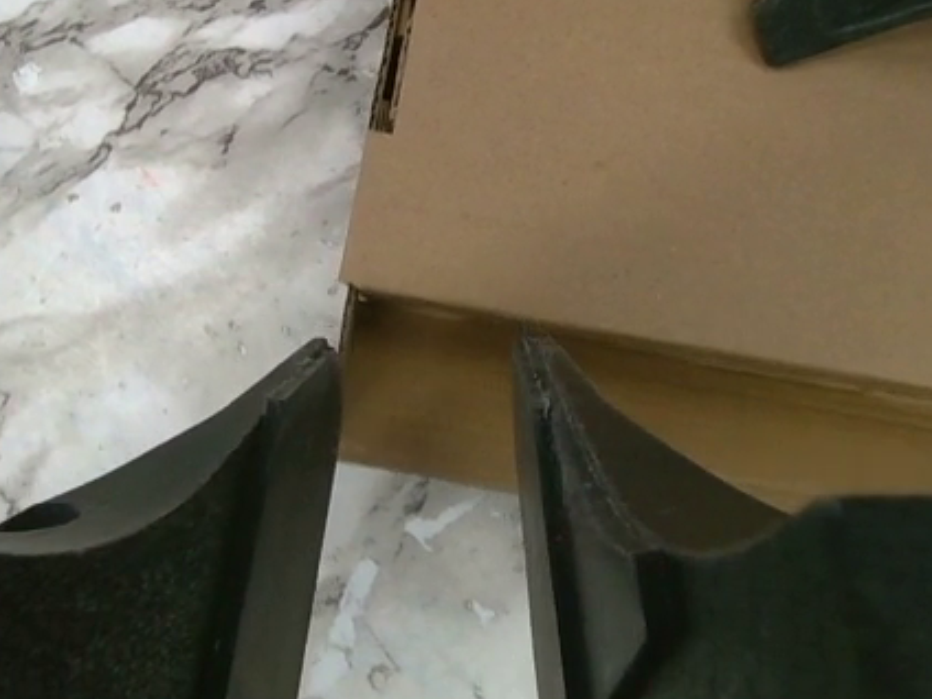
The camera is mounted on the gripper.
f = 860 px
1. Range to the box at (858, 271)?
17.7 cm.
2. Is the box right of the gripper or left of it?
Right.
